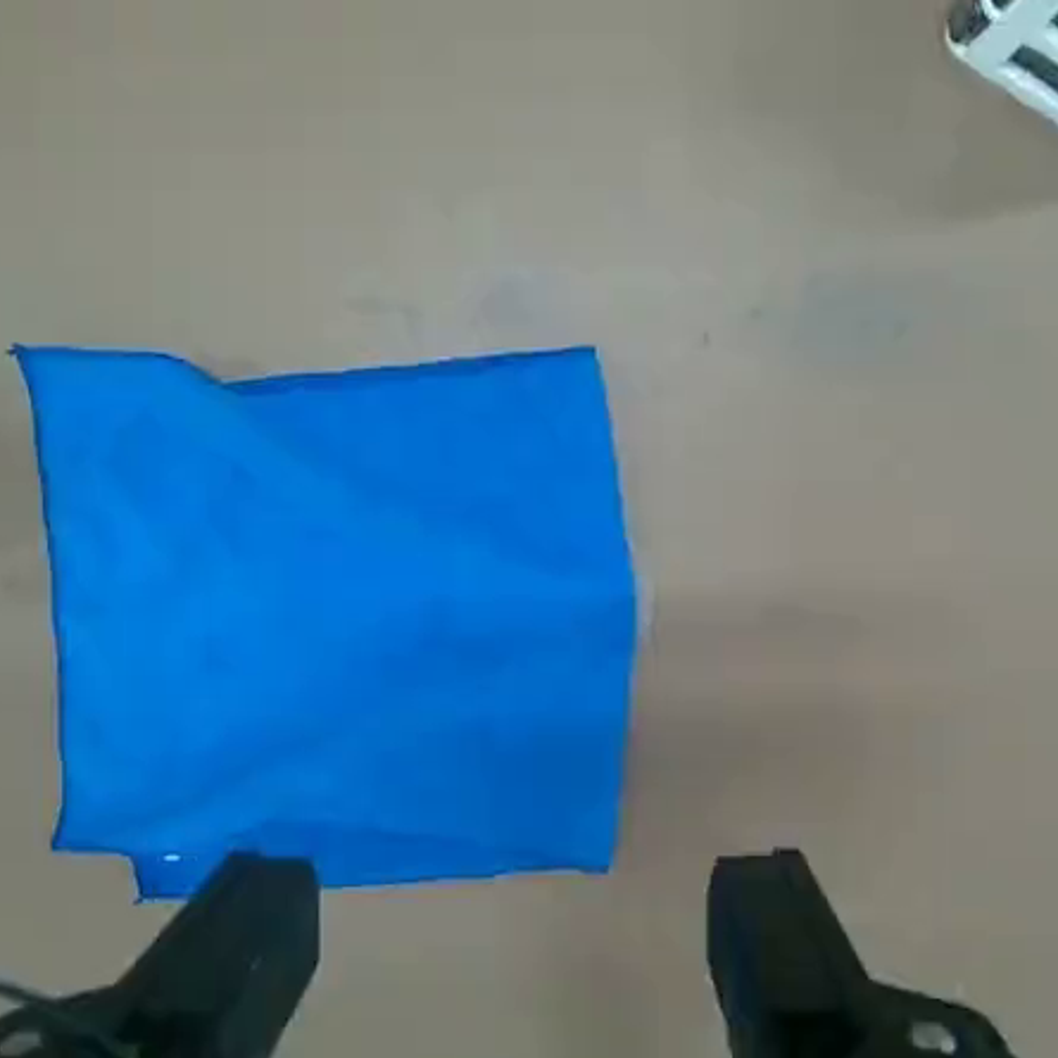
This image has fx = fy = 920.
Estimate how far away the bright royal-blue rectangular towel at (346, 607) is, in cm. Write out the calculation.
Real size: about 38.6 cm
Edge pixels: (54, 624), (634, 591)
Size in pixels = sqrt((634 - 54)^2 + (624 - 591)^2) = 581 px
Depth = focal length * real size / size in pixels = 920 * 38.6 / 581 = 61.1 cm
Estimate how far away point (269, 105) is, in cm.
56.6
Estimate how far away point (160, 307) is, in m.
0.58
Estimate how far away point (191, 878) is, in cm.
63.4
